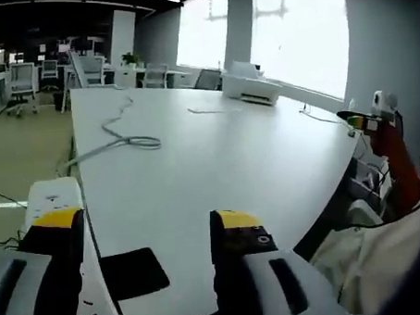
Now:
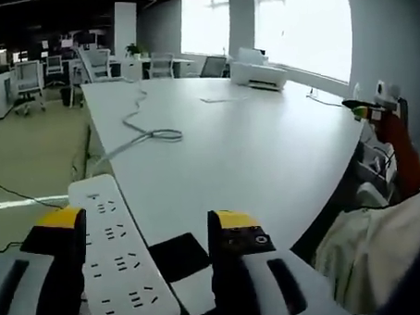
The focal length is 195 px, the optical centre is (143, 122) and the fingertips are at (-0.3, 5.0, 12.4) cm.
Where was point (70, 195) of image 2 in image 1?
[31, 196]
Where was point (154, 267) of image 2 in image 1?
[101, 281]
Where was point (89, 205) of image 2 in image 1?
[47, 206]
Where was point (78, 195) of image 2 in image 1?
[38, 196]
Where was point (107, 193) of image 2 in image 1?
[67, 196]
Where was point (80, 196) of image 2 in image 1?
[40, 197]
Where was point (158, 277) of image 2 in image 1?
[103, 292]
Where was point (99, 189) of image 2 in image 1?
[60, 191]
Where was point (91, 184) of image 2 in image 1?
[52, 186]
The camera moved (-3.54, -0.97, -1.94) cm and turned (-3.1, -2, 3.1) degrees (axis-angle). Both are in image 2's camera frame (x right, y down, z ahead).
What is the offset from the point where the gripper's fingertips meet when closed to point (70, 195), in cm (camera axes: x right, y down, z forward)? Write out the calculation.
Match in image 1: (31, 196)
Lens distortion: too large to triangulate
Depth ≈ 24.8 cm
Right of the camera ≈ -10.2 cm
Down from the camera ≈ 10.4 cm
From the fingertips = (right, down, depth) − fingertips = (-10.2, 10.4, 24.8) − (-0.3, 5.0, 12.4) = (-9.9, 5.4, 12.4) cm
Between the fingers? no
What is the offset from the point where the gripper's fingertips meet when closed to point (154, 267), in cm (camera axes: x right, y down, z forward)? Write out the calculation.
Match in image 1: (101, 281)
Lens distortion: too large to triangulate
Depth ≈ 14.6 cm
Right of the camera ≈ 1.1 cm
Down from the camera ≈ 13.7 cm
From the fingertips = (right, down, depth) − fingertips = (1.1, 13.7, 14.6) − (-0.3, 5.0, 12.4) = (1.4, 8.7, 2.2) cm
Between the fingers? no
